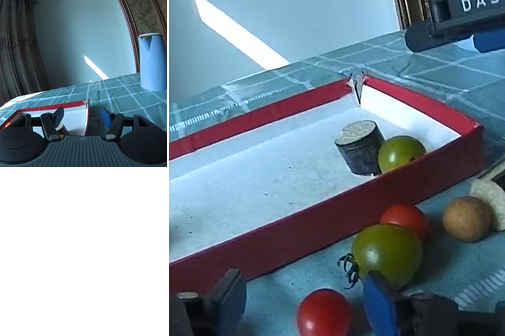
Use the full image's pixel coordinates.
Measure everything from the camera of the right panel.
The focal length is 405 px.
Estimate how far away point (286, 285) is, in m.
0.218
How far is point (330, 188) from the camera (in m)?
0.295
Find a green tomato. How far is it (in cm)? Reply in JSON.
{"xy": [387, 254], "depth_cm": 18.4}
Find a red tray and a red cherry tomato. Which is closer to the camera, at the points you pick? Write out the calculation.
Red tray: pixel (257, 235), depth ≈ 21.1 cm
Red cherry tomato: pixel (323, 317), depth ≈ 16.6 cm
Depths: 16.6 < 21.1
Answer: red cherry tomato
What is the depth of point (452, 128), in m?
0.288
